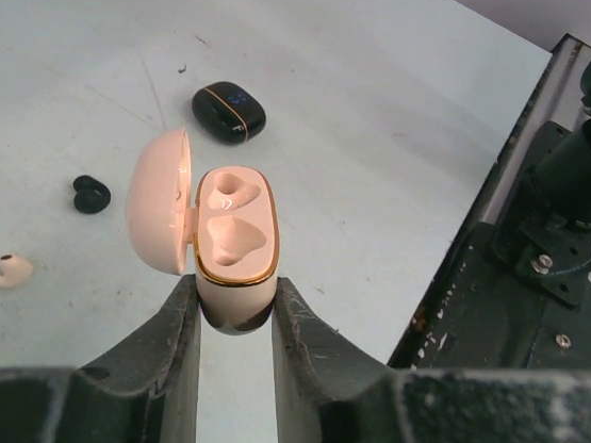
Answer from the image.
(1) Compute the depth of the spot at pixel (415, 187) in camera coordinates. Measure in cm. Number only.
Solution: 36.9
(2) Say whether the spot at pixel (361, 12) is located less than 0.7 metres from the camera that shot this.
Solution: yep
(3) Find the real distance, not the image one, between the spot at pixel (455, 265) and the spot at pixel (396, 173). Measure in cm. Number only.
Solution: 8.6
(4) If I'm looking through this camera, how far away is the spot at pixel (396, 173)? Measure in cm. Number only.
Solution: 37.3
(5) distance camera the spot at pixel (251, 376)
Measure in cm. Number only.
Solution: 24.4
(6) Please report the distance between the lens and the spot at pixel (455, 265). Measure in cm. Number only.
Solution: 33.5
